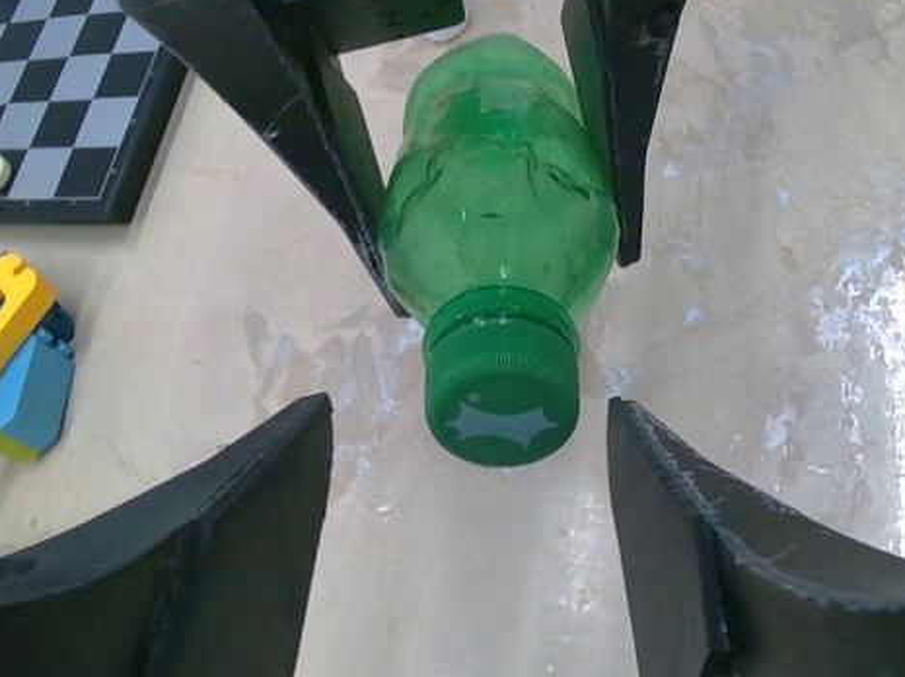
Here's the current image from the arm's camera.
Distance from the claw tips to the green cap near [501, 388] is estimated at 1.5 cm.
